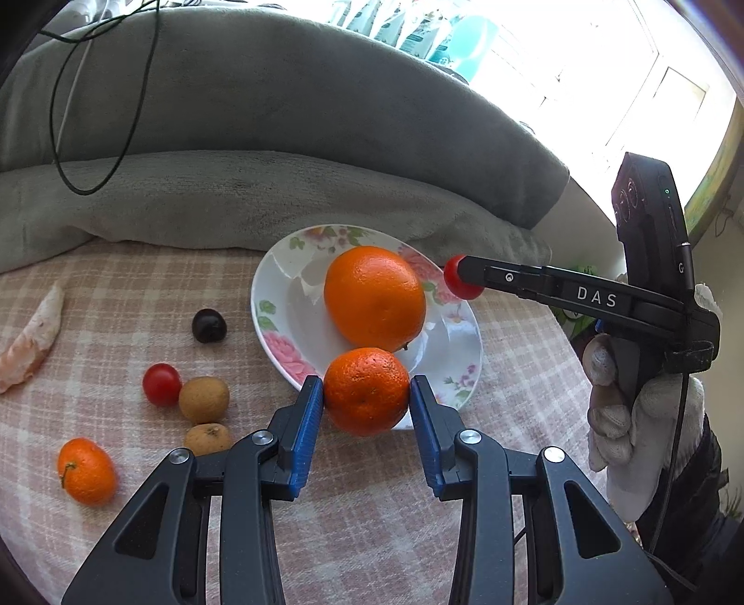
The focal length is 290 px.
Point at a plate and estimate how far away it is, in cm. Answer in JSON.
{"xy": [298, 334], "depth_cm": 18.3}
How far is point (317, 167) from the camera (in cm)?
22.6
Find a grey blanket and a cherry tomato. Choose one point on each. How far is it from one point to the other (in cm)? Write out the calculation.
Grey blanket: pixel (424, 162), depth ~ 26.8 cm
Cherry tomato: pixel (463, 291), depth ~ 18.7 cm
Offset in the image plane ~ 14.1 cm
Depth offset = 26.8 - 18.7 = 8.1 cm
Straight-line distance = sqrt(offset in the image plane**2 + depth offset**2) = sqrt(14.1**2 + 8.1**2) = 16.3 cm
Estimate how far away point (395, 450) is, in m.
0.173
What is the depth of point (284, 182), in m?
0.214
